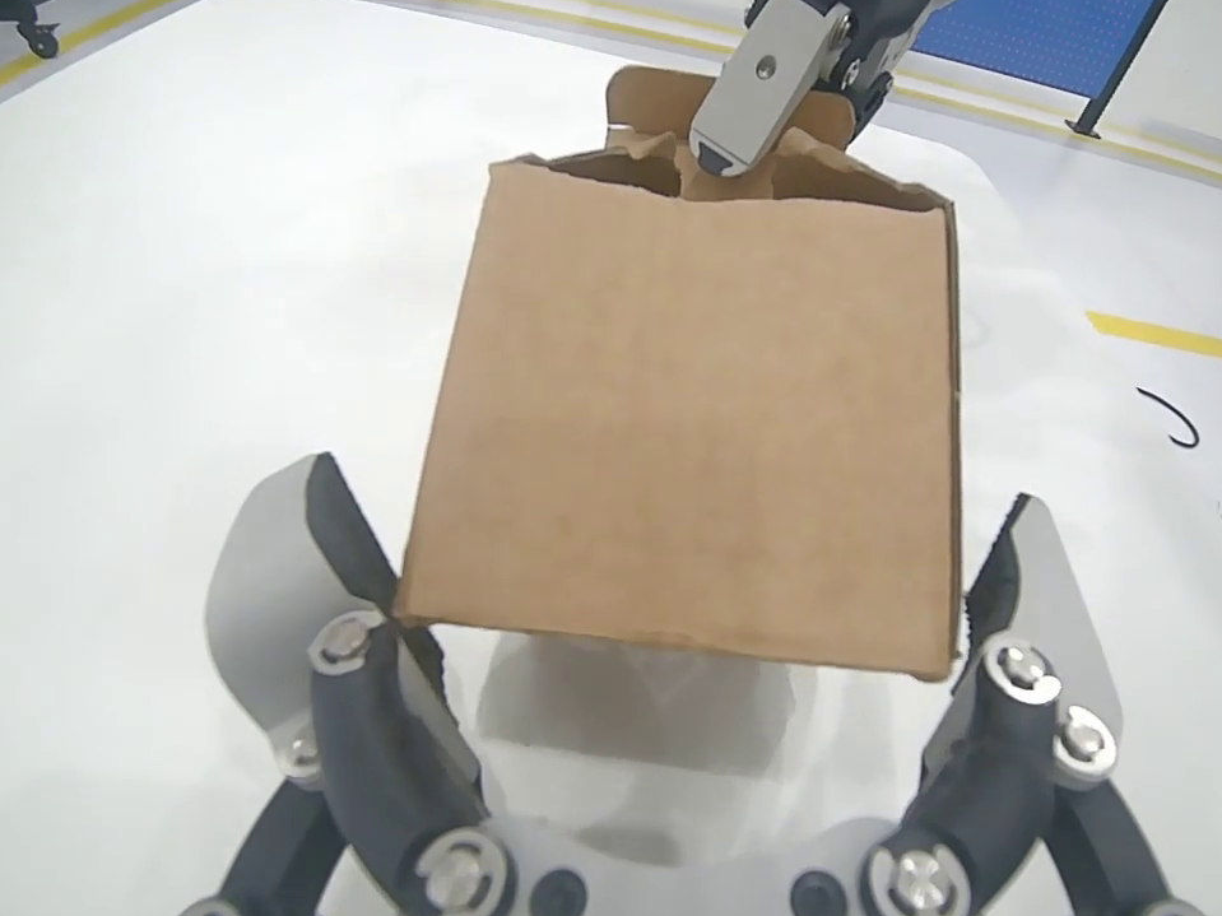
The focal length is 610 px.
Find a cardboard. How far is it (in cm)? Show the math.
Pixel: (697, 421)
Edge pixels: (454, 336), (958, 393)
Apparent size = sqrt((958 - 454)^2 + (393 - 336)^2) = 507 px
Actual size ≈ 8.2 cm
Depth = focal length * actual size / apparent size = 610 * 8.2 / 507 = 9.9 cm
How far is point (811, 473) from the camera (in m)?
0.093
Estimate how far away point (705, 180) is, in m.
0.186
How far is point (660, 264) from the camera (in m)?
0.100
